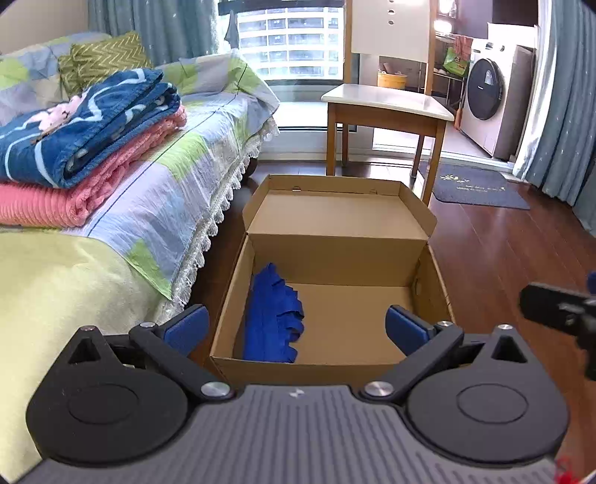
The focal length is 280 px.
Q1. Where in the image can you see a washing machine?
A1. (488, 100)

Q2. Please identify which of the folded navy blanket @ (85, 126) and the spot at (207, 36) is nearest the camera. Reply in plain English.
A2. The nearer one is the folded navy blanket @ (85, 126).

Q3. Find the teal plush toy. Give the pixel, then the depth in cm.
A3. I can't tell, because I don't see any teal plush toy.

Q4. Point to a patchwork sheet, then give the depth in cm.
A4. (160, 193), 43.0 cm

